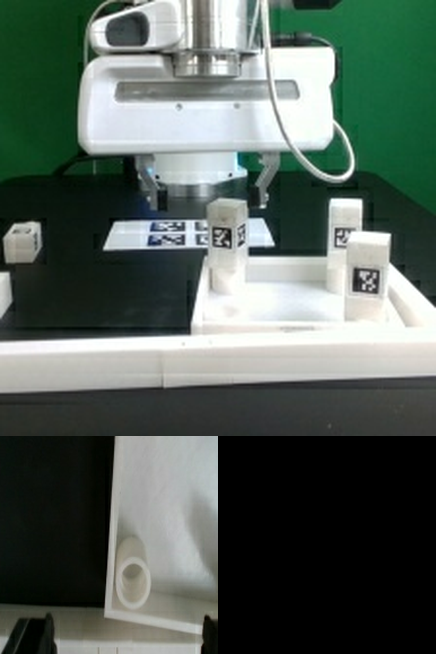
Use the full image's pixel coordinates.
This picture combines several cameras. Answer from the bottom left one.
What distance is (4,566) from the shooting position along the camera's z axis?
20.4cm

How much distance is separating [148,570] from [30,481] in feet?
0.410

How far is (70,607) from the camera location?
0.701 ft

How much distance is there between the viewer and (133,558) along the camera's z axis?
16.8 cm

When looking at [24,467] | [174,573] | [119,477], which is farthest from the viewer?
[174,573]

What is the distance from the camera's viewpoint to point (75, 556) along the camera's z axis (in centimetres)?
19.7

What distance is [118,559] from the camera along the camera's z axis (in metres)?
0.177

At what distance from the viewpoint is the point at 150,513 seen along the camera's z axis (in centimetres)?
17.9

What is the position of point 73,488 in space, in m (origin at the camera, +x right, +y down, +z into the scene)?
(-0.035, -0.032, 0.177)

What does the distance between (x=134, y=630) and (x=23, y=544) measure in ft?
0.432

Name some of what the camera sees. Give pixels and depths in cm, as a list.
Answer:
- slab [174,503]: 17.5 cm
- white ledge [123,633]: 19.5 cm

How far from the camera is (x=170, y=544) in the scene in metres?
0.187

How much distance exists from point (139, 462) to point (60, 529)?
0.090m

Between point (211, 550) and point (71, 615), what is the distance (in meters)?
0.159

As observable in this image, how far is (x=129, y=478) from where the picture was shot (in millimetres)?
171

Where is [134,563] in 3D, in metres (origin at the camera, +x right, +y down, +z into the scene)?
(0.025, 0.010, 0.169)

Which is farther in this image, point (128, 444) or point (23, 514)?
point (23, 514)

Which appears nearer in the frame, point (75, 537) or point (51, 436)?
point (51, 436)
